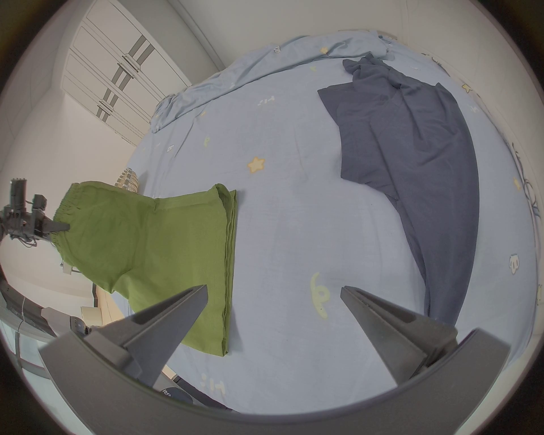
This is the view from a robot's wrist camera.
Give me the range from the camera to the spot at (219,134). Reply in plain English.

The estimated depth of the spot at (219,134) from the camera is 35.6 centimetres.

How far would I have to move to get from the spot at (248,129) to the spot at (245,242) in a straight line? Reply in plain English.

As the crow flies, the spot at (248,129) to the spot at (245,242) is 26.6 centimetres.

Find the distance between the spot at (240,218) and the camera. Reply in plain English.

The spot at (240,218) sits 23.1 centimetres from the camera.

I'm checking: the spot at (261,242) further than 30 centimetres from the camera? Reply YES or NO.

NO

